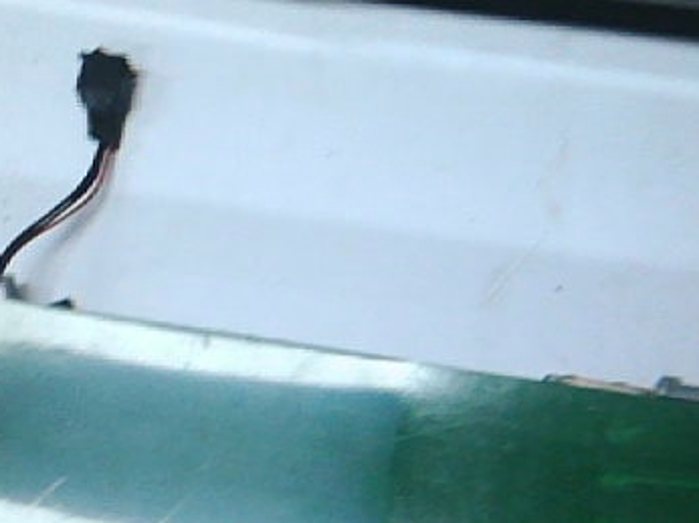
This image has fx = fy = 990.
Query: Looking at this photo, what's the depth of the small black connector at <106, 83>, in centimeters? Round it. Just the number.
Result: 41
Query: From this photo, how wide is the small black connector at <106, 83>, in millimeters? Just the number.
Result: 20
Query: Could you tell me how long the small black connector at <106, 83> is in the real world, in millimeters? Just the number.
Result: 35
